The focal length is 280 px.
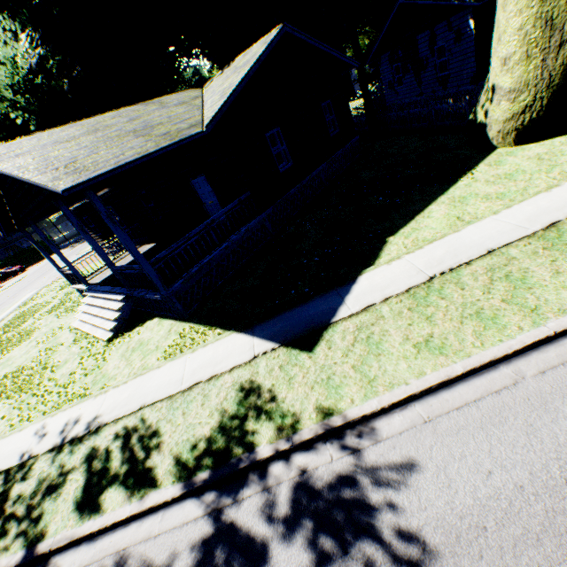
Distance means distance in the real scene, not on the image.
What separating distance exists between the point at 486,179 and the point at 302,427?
8.92 m

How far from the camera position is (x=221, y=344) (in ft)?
22.5

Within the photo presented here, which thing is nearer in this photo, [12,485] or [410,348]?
[410,348]

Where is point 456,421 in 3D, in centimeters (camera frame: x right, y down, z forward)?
(220, 175, 361)

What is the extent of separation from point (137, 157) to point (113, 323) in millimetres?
5906

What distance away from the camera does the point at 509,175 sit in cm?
811

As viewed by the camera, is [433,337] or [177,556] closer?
[177,556]

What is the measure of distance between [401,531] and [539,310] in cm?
363

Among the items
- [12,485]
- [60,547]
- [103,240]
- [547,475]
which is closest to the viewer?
[547,475]

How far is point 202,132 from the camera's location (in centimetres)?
862

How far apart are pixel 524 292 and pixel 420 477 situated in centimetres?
341

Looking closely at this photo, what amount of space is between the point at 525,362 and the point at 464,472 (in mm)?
1776

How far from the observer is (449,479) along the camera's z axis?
3.16 meters

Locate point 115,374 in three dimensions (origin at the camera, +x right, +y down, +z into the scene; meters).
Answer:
(-4.68, 2.53, 7.91)

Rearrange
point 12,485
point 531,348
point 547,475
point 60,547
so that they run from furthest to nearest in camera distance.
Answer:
1. point 12,485
2. point 60,547
3. point 531,348
4. point 547,475

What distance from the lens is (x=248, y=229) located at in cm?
1066

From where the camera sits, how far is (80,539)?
429 cm

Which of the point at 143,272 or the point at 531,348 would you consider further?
the point at 143,272

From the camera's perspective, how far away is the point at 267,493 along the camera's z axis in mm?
3803

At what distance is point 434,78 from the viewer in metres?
18.1

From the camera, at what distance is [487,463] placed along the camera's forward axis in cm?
314

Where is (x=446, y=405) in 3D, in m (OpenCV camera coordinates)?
(2.20, 1.64, 3.81)

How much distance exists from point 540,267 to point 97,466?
8711 millimetres
